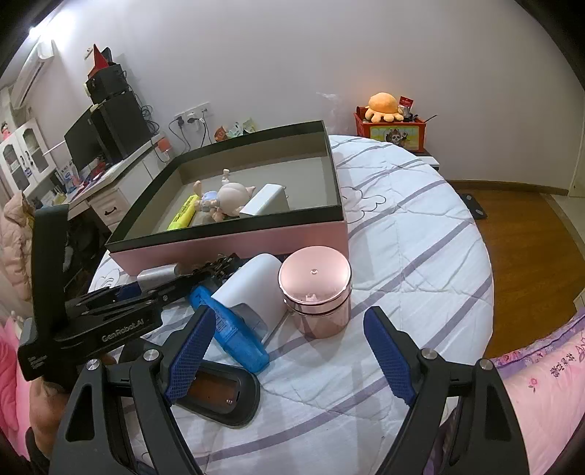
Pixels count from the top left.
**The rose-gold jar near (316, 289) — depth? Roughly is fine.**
0.13 m

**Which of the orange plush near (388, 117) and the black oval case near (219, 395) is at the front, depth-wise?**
the black oval case

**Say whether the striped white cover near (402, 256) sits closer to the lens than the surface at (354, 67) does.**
yes

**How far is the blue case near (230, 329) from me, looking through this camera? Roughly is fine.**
0.16 m

